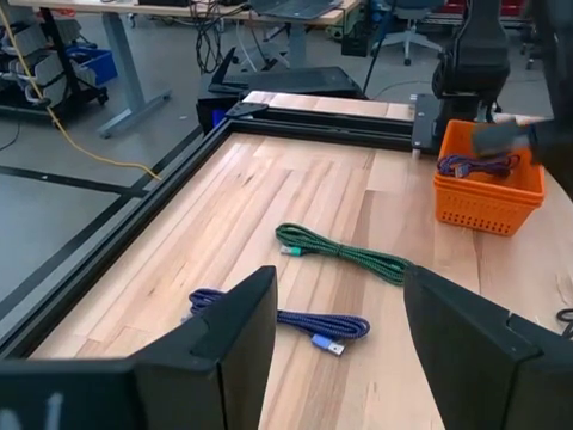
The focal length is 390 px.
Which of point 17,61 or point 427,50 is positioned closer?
point 17,61

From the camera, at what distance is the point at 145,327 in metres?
0.369

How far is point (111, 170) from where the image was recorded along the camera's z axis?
2.398m

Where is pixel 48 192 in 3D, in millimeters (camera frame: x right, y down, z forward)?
(-1326, -123, 2225)

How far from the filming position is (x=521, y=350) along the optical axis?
0.058m

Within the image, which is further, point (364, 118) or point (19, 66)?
point (19, 66)

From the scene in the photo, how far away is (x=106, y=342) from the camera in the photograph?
360mm

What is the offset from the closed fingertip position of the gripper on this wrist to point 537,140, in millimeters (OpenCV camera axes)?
(171, -76, 168)

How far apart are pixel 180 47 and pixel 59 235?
10.243 feet

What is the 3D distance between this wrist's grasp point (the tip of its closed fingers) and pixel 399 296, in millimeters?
294

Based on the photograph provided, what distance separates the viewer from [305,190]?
0.532 meters

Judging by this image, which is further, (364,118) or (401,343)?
(364,118)

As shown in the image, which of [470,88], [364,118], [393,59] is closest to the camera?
[470,88]

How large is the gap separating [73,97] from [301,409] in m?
3.324

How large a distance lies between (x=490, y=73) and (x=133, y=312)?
0.507 metres

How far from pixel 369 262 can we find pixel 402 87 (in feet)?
10.266

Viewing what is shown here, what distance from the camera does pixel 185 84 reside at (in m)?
3.492

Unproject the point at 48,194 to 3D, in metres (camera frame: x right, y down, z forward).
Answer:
(-1.320, -0.116, 2.214)

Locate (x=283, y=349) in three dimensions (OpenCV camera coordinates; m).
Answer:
(-0.002, 0.119, 0.342)

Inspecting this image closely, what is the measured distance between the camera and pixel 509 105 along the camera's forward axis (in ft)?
9.489

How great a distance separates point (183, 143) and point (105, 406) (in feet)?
8.909

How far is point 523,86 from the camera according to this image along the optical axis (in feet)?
10.377

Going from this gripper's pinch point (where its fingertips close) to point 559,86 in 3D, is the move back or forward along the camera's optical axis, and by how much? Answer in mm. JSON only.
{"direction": "forward", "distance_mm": 159}

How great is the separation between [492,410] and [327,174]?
0.505m

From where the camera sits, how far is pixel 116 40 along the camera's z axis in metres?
2.747

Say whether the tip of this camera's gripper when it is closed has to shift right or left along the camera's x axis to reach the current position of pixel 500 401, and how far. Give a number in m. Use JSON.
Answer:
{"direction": "right", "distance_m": 0.018}

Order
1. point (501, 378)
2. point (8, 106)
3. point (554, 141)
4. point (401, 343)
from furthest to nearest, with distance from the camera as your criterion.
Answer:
point (8, 106) > point (401, 343) > point (554, 141) > point (501, 378)
